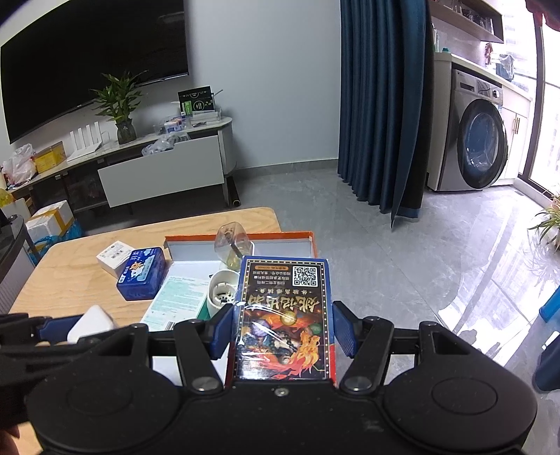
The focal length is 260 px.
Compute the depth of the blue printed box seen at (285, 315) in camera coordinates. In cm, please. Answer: 13.1 centimeters.
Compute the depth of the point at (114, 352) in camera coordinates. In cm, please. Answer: 6.9 centimeters.
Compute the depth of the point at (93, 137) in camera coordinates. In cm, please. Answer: 118.4 centimeters.
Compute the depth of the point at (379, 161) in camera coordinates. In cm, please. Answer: 117.4 centimeters.
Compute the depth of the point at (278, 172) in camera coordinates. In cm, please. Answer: 172.1 centimeters.
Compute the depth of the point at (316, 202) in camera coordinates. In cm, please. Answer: 139.2 centimeters.
